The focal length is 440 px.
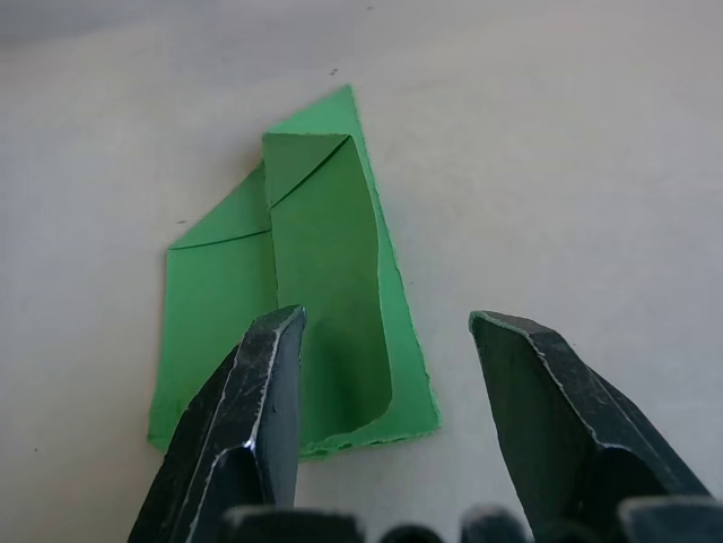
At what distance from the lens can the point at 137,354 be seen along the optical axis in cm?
12.8

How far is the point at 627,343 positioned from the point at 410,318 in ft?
0.190

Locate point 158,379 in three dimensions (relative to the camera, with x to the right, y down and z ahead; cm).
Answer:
(-5.7, 3.1, 12.3)

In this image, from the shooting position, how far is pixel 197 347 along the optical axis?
5.05 inches

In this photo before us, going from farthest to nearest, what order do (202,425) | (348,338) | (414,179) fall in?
(414,179) → (348,338) → (202,425)

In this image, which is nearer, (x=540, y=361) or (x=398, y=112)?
(x=540, y=361)

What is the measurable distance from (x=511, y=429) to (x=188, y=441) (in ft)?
0.180

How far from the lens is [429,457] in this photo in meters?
0.102

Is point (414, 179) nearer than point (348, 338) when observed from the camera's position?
No

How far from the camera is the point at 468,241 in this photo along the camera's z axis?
13.7 cm

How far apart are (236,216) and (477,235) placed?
81 millimetres

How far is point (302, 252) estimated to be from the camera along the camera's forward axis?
12.9 cm

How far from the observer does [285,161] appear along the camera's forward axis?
14.6 centimetres

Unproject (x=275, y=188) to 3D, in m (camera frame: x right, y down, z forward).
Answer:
(-0.028, -0.026, 0.145)

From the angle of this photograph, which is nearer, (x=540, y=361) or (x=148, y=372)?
(x=540, y=361)

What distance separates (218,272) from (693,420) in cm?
13.6

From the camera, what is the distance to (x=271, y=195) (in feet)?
0.473

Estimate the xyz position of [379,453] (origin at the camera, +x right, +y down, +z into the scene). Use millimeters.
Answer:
(4, 43, 103)

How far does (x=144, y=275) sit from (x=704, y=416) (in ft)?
0.531

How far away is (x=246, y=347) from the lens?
0.074 m

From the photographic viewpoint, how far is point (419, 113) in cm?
16.8

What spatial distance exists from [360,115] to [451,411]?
4.50 inches

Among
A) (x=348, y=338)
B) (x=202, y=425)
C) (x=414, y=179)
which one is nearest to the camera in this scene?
(x=202, y=425)
